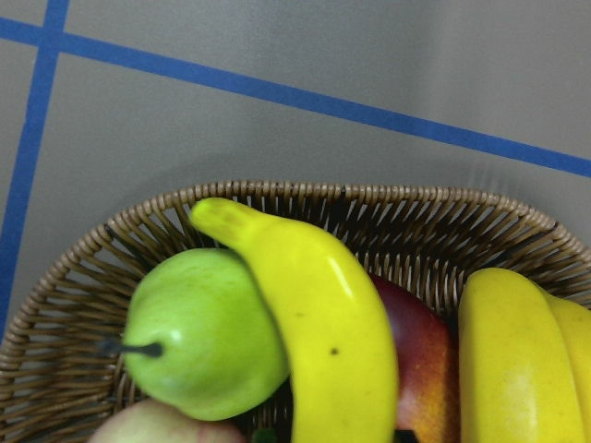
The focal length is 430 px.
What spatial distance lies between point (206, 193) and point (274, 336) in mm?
68

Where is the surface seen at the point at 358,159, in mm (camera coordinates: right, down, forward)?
(34, -33, 233)

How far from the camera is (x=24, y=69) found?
0.687ft

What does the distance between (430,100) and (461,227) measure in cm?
7.4

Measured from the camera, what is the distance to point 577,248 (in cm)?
20.6

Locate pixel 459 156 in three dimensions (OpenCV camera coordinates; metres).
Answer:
(0.092, -0.036, 0.240)

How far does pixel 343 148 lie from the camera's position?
23.2cm

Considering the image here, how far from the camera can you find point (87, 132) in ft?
0.704

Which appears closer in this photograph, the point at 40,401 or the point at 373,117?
the point at 40,401

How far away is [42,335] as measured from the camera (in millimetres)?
198

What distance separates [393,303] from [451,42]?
0.497 ft

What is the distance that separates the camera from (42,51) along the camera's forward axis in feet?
0.690

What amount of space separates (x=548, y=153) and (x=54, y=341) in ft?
0.912

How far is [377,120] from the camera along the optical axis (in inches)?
9.18

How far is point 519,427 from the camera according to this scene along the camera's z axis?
0.141m

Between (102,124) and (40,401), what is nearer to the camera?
(40,401)

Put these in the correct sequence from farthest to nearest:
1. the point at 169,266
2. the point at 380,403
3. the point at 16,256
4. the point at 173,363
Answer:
the point at 16,256 > the point at 169,266 > the point at 173,363 > the point at 380,403
